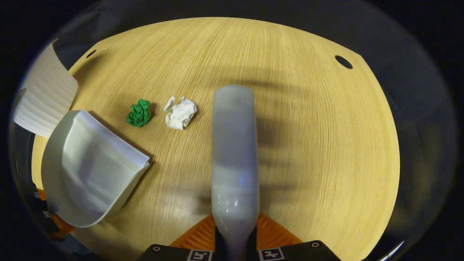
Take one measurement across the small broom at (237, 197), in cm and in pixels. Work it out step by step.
Real size ~ 3.6 cm
Edges: (211, 197), (259, 197)
Apparent size = 259 - 211 = 48 px
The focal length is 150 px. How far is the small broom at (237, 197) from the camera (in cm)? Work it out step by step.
Distance = focal length * real size / apparent size = 150 * 3.6 / 48 = 11.2 cm
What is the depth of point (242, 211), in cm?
9.7
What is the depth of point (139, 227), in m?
0.150
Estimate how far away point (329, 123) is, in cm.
19.9
